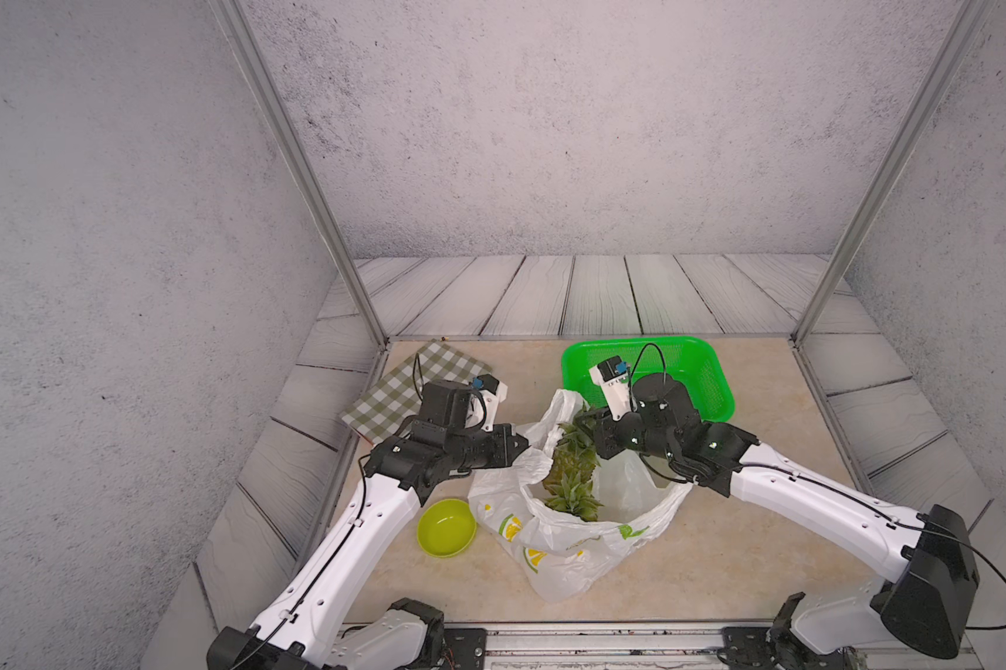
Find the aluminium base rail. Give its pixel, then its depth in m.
(749, 650), 0.744 m
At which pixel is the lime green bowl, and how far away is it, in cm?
(447, 529), 86.3 cm
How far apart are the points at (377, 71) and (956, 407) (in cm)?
118.1
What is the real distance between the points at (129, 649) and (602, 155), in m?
1.06
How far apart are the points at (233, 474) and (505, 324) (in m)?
0.70
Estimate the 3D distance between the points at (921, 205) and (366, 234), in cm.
115.5
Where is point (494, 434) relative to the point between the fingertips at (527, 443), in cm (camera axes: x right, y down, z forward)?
-4.2, -2.8, -9.0
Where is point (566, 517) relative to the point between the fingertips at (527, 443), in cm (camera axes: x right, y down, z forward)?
6.7, 9.9, -8.4
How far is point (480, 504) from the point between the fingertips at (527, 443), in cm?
15.2
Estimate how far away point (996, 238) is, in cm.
69.8
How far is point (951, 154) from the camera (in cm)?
77.4
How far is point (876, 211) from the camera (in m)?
0.95
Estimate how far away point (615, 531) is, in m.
0.68
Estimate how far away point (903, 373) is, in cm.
89.9
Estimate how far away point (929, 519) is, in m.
0.44
